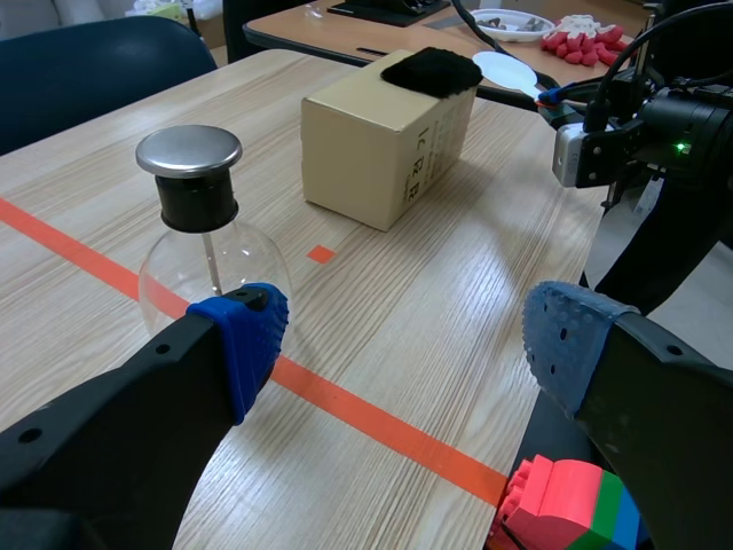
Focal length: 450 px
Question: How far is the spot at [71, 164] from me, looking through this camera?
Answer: Approximately 47.8 cm

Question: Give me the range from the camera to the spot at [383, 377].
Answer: Approximately 31.0 cm

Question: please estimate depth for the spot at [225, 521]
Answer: Approximately 23.9 cm

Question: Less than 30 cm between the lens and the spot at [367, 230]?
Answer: No

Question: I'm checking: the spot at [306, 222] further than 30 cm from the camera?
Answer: Yes

